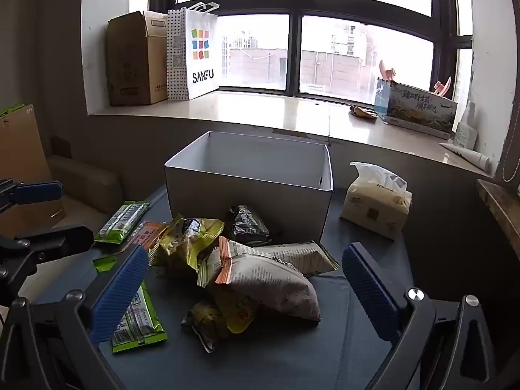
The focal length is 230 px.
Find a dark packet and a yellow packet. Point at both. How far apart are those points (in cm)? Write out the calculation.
Dark packet: at (247, 225), depth ~ 32.3 cm
Yellow packet: at (187, 239), depth ~ 29.4 cm
Offset in the image plane ~ 8.1 cm
Depth offset = 32.3 - 29.4 = 2.9 cm
Total distance = sqrt(offset in the image plane**2 + depth offset**2) = sqrt(8.1**2 + 2.9**2) = 8.6 cm
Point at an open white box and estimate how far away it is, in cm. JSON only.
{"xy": [251, 186], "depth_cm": 37.0}
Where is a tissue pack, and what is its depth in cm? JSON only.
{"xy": [376, 208], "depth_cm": 39.8}
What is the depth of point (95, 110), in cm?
82.4
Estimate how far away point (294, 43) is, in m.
0.926
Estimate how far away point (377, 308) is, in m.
0.070
